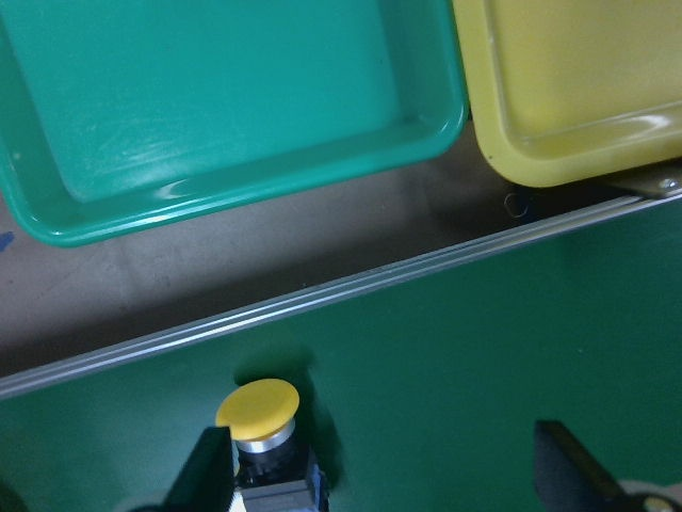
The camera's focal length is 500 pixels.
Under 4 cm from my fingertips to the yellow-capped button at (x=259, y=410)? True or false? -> False.
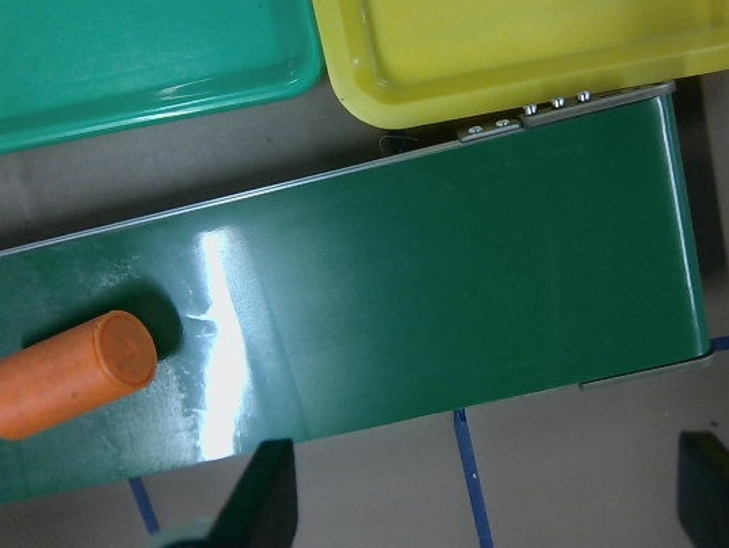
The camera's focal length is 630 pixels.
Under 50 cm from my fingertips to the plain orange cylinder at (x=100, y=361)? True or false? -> True.
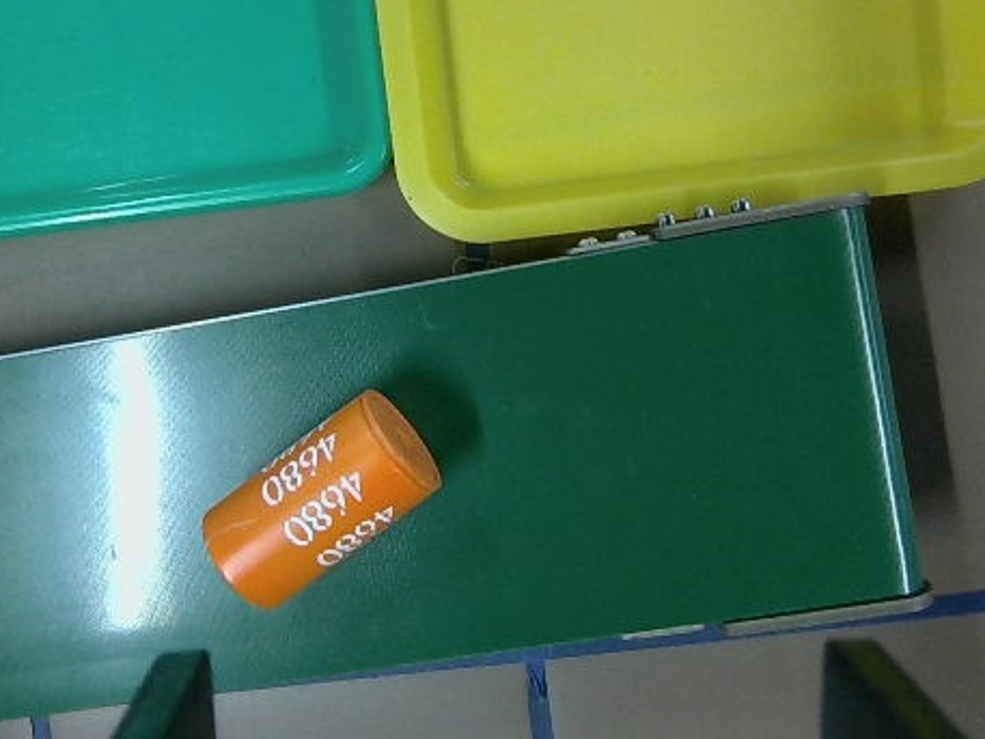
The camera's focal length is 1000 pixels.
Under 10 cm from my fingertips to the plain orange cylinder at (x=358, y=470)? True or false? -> False.
